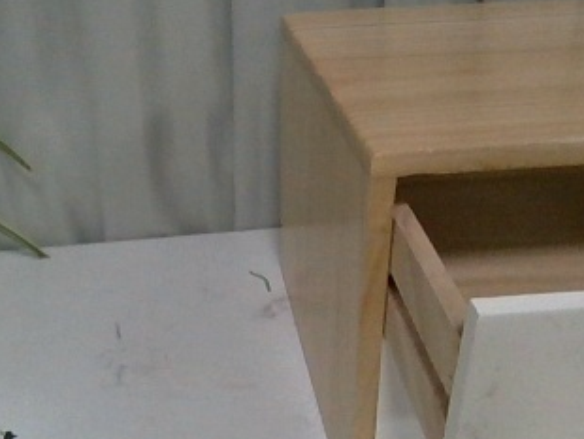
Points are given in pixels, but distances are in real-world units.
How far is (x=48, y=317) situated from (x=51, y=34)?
8.55 inches

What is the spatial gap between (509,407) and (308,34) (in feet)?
0.984

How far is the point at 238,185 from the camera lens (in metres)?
0.664

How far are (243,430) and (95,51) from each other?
0.312m

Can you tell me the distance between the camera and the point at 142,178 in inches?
25.41

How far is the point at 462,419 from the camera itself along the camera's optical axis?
9.83 inches

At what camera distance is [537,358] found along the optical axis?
24.2 cm

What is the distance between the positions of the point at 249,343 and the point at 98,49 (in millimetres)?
254

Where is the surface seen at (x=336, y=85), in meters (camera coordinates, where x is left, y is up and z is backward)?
(-0.022, 0.068, -0.393)

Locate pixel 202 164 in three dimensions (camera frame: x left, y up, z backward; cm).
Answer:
(7.8, 4.7, -65.1)

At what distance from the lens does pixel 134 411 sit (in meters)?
0.476

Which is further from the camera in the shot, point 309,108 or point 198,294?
point 198,294

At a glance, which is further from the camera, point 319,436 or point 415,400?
point 319,436

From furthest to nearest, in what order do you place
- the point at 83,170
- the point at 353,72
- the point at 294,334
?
the point at 83,170 > the point at 294,334 > the point at 353,72

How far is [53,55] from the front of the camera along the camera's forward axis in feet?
1.905

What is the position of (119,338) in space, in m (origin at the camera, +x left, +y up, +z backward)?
(0.128, -0.088, -0.546)

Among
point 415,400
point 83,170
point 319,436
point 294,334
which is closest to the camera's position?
point 415,400

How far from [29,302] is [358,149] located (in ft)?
1.176

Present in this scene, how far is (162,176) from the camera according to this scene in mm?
648

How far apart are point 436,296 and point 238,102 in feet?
1.270

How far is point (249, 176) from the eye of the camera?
66.0 cm

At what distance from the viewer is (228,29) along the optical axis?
594mm
